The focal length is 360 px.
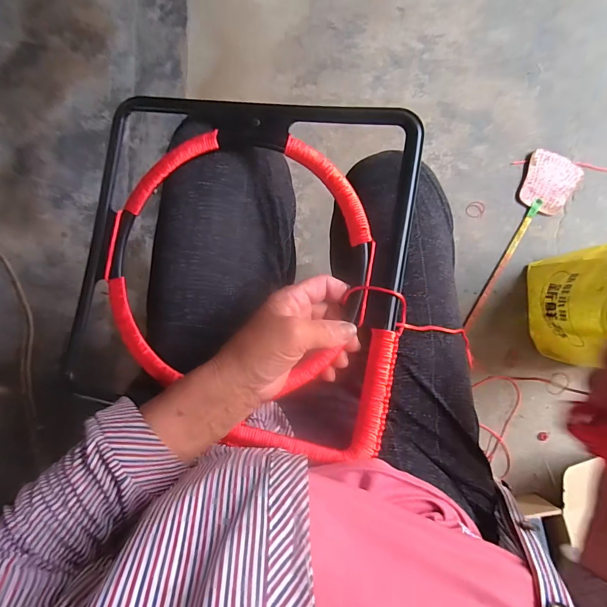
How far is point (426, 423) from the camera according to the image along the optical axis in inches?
13.70

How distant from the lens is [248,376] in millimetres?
276

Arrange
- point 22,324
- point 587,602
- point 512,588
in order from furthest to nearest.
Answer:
point 22,324
point 587,602
point 512,588

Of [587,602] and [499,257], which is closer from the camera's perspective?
[587,602]

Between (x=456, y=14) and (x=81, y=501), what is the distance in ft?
3.757

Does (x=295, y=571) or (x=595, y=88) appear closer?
(x=295, y=571)

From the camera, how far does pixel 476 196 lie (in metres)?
0.772

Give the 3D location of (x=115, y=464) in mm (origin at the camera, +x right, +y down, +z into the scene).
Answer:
(-139, 119, 263)

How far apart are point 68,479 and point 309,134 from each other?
29.79 inches

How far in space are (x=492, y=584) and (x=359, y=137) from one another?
0.836 meters

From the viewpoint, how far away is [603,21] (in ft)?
2.704

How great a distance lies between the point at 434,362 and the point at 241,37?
893mm

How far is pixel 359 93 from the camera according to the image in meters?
0.829

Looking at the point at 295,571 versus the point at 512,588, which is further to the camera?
the point at 512,588

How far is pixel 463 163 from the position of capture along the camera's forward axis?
0.805 meters

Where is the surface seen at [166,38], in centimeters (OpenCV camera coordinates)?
(-33.9, -65.6, 88.1)

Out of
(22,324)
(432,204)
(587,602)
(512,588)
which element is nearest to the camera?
(512,588)

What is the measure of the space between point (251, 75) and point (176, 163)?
2.003 feet

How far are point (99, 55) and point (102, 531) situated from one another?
1.106 metres

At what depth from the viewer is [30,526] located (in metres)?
0.253

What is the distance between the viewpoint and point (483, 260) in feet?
2.500

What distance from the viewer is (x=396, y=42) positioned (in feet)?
2.764

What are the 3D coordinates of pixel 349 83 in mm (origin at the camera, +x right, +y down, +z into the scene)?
(107, -514, 833)
